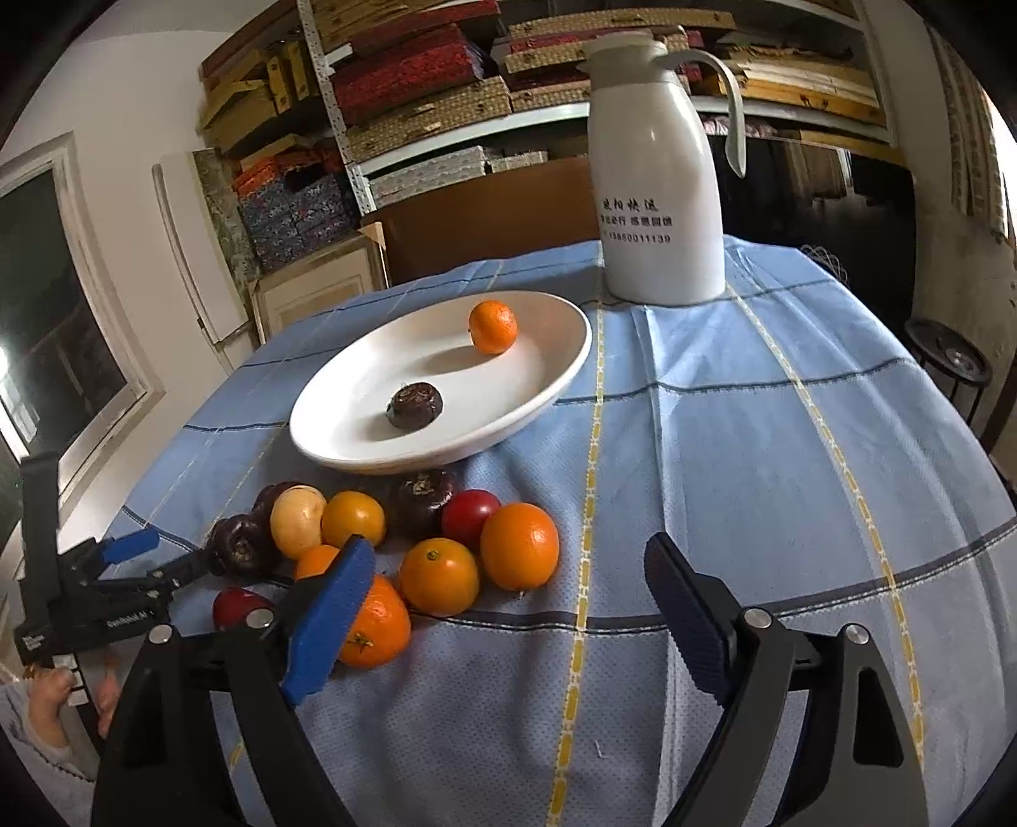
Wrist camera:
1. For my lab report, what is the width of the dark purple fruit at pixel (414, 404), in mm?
43 mm.
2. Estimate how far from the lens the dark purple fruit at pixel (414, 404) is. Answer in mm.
271 mm.
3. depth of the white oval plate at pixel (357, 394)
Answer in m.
0.350 m.
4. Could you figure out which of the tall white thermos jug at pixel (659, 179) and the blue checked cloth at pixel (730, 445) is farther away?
The tall white thermos jug.
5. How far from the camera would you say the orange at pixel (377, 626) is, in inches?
5.5 in.
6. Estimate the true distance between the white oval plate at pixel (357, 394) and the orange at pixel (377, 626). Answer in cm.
25.6 cm.
